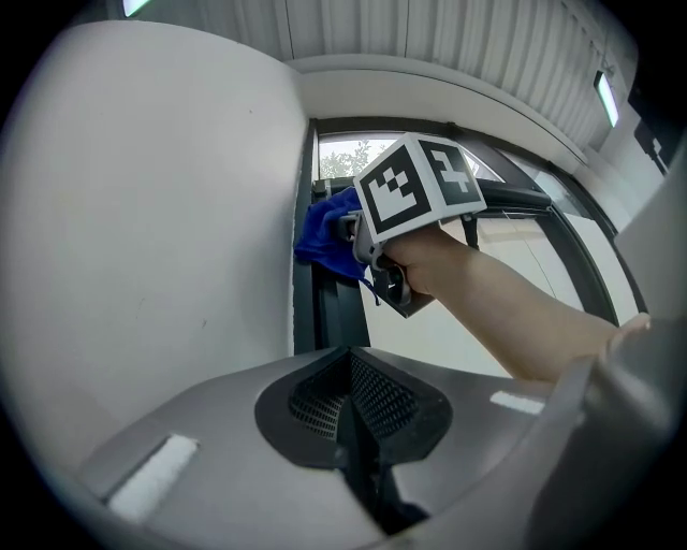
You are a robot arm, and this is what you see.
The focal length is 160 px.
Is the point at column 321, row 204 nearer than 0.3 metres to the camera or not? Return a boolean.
true
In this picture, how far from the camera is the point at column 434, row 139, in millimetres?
That's 94 millimetres.
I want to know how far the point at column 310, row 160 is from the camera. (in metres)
0.407 metres or so.
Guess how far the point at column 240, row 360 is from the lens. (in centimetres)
Its depth is about 10.6 centimetres.
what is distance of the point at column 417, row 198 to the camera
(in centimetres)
9.8 centimetres from the camera.
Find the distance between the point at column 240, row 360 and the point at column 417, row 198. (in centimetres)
They're about 17.8 centimetres apart.
